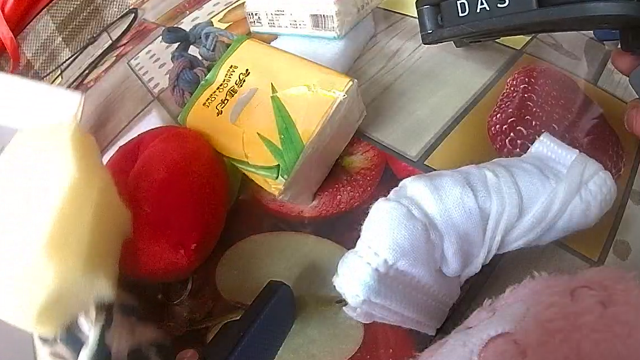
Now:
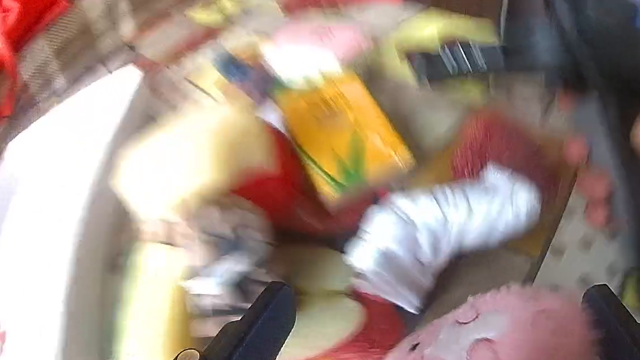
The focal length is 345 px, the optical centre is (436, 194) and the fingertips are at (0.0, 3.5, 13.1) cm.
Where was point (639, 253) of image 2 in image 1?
out of view
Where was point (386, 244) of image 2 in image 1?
[392, 250]
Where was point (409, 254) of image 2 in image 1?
[425, 262]
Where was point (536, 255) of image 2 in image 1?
[595, 257]
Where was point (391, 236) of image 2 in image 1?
[400, 239]
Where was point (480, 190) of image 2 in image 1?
[534, 171]
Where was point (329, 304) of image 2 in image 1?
[319, 321]
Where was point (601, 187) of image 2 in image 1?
out of view
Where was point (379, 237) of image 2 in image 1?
[382, 241]
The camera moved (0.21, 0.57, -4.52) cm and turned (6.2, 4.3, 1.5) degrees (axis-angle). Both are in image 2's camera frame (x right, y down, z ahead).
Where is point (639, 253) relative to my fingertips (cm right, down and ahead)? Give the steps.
Match in image 1: out of view, so can't triangulate
Depth by eye ≈ 13.1 cm
Right of the camera ≈ 8.9 cm
Down from the camera ≈ 2.6 cm
Offset = (right, down, depth) - fingertips = (8.9, 2.6, 13.1) - (0.0, 3.5, 13.1) = (8.9, -0.9, 0.0) cm
If I closed now, would that point be between the fingertips? no
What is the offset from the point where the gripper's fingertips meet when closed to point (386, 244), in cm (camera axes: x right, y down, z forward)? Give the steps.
Match in image 1: (392, 250)
Lens distortion: small
Corrected for the turn = (392, 250) rotated by (-6.2, -4.3, -1.5) degrees = (366, 292)
Disparity in y = 292 - 244 = 48 px
Pixels from centre = 292 - 194 = 98 px
Depth = (focal length · move down - pixels from centre · move ahead) / disparity = (345 · 0.57 - 98 · (-4.52)) / 48 = (196.65 - (-442.96)) / 48 = 639.61 / 48 = 13.3 cm
Right of the camera = (x - centre x) · depth / focal length = (386 - 436) · 13.3 / 345 = -1.9 cm
Down from the camera = (y - centre y) · depth / focal length = (244 - 194) · 13.3 / 345 = 1.9 cm
Offset = (right, down, depth) - fingertips = (-1.9, 1.9, 13.3) - (0.0, 3.5, 13.1) = (-1.9, -1.6, 0.2) cm
If I closed now, would that point be between the fingertips? maybe
